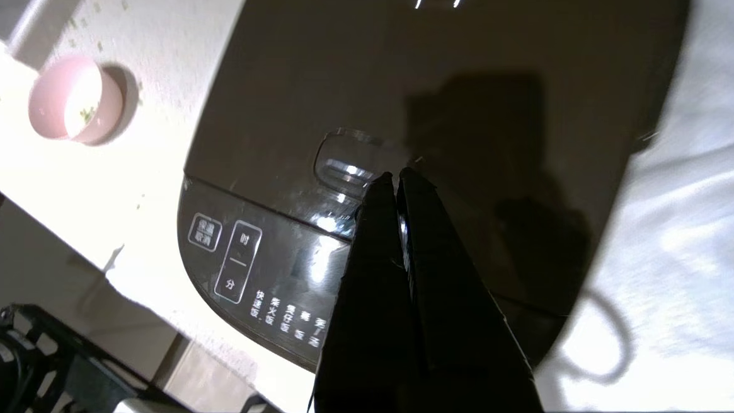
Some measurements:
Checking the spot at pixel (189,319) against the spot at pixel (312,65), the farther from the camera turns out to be the spot at pixel (189,319).
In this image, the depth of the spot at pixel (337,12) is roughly 23.8 cm.
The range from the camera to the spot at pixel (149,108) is 53.7 cm.
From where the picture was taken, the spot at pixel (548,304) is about 19.0 cm away.
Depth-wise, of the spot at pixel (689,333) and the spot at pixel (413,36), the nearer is the spot at pixel (413,36).
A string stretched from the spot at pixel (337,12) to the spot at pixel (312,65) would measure 3.4 cm.
